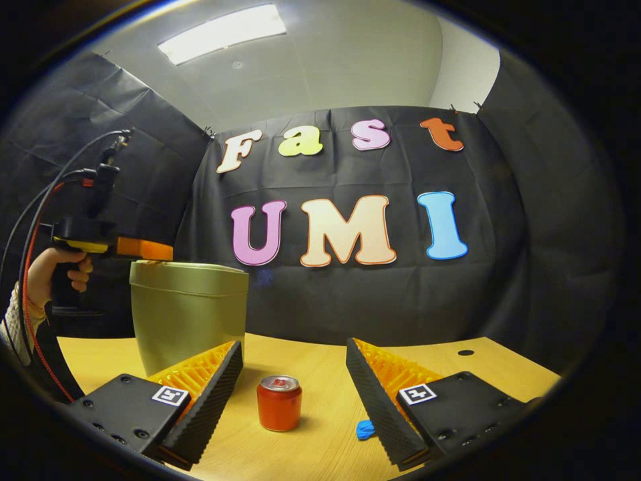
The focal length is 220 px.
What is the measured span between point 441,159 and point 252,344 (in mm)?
1234

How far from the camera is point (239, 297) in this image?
378 mm

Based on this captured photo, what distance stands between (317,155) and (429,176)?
22.01 inches

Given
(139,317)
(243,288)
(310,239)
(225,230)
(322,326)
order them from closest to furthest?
(139,317), (243,288), (322,326), (310,239), (225,230)

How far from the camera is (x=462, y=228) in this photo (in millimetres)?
721

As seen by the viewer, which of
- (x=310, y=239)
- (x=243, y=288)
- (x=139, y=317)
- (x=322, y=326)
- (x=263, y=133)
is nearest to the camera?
(x=139, y=317)

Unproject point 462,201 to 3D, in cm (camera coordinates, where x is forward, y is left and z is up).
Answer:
(74.8, -61.6, 19.2)

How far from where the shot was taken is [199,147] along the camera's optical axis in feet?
3.803

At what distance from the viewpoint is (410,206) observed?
2.664ft

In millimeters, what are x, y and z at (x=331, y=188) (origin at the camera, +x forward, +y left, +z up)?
(929, -53, 266)

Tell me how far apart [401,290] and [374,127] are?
93.4cm

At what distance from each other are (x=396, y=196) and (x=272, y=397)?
86.6cm

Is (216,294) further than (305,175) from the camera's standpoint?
No

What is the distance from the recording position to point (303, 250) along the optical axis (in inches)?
34.37

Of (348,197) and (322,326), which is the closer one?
(322,326)

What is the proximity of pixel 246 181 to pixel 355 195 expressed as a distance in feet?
1.966

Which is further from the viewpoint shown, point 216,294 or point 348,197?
point 348,197

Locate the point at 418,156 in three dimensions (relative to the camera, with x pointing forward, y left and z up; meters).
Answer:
(0.867, -0.483, 0.453)

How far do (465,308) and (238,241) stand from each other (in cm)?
105.4

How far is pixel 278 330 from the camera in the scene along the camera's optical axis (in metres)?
0.816

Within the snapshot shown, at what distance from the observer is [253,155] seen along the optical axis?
3.702ft

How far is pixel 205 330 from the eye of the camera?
26.8 cm

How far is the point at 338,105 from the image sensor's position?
1343 millimetres
